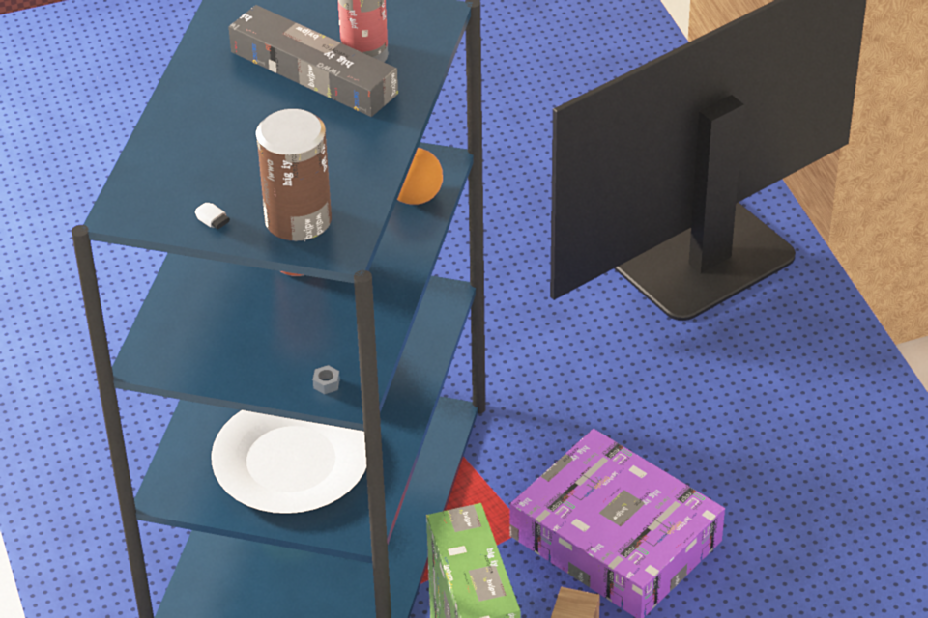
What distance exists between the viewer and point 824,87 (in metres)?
3.254

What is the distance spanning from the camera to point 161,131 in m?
2.516

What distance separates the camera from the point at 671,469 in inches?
119.89

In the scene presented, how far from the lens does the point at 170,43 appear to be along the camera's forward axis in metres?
3.676

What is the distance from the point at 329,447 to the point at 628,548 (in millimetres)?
386

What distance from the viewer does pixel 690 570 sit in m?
2.924

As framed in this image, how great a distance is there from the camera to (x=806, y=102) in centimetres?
325.1

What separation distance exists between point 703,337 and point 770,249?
0.621 ft

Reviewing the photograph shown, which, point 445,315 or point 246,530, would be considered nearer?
point 246,530

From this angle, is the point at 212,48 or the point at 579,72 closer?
the point at 212,48

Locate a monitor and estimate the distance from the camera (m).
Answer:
(700, 154), 3.153 m

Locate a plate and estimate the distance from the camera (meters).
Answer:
(286, 462), 2.756 meters

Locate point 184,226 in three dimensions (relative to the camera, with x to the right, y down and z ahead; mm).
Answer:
(-279, -82, 2412)

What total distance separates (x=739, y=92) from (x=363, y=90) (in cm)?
78.5

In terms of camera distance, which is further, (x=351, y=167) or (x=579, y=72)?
(x=579, y=72)

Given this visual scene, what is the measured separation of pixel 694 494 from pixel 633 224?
0.415m

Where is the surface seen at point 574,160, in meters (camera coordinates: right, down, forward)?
(0.138, -0.185, 3.012)

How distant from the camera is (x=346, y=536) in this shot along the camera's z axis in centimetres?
268.1

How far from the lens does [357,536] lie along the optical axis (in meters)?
2.681
